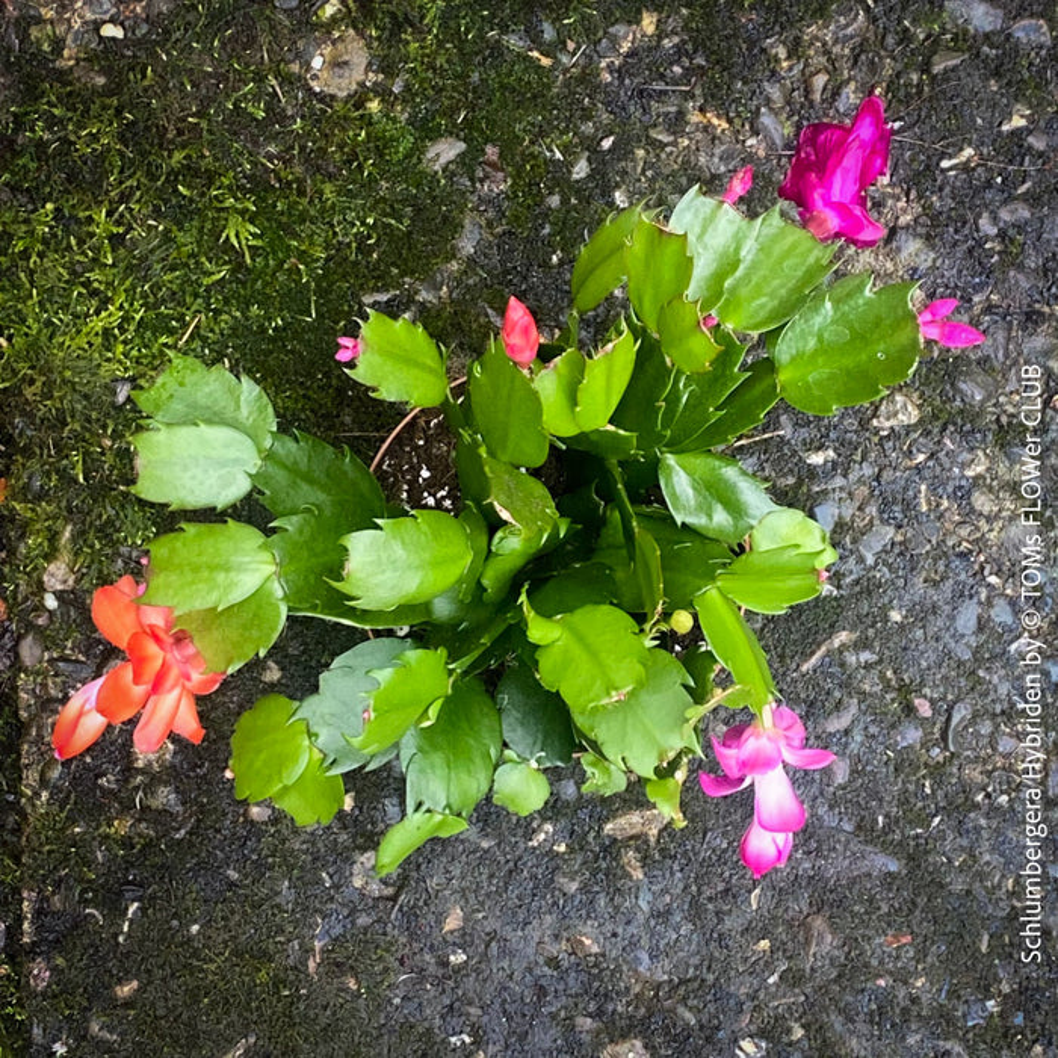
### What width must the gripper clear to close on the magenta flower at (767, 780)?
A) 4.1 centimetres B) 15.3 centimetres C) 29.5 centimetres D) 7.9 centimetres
A

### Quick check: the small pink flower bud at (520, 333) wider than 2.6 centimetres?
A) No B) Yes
A

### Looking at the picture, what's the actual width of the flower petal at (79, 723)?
1.5 centimetres

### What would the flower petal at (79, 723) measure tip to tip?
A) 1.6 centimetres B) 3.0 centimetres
B

